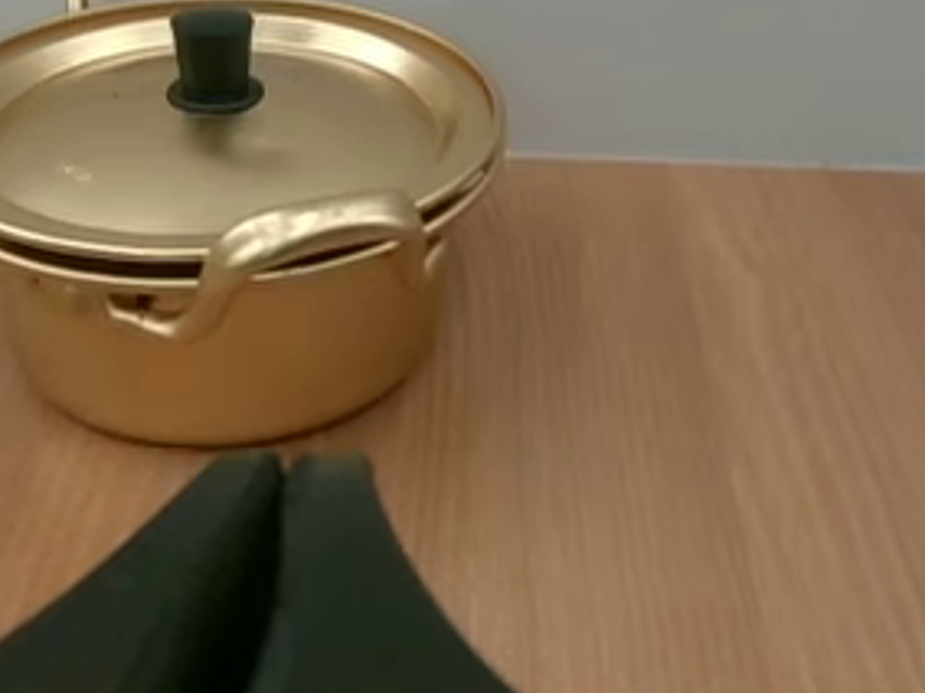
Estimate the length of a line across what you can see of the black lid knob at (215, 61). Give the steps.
True size ~ 3.0 cm
Endpoints: (215, 8), (215, 112)
Size in the image = 112 - 8 = 104 px
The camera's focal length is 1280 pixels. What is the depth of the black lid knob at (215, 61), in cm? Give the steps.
Distance = focal length * true size / size in the image = 1280 * 3.0 / 104 = 36.9 cm
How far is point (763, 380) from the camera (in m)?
0.381
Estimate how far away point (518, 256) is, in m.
0.443
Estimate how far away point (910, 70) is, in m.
0.481
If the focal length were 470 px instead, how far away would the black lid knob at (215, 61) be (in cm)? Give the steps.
Distance = focal length * true size / size in the image = 470 * 3.0 / 104 = 13.6 cm
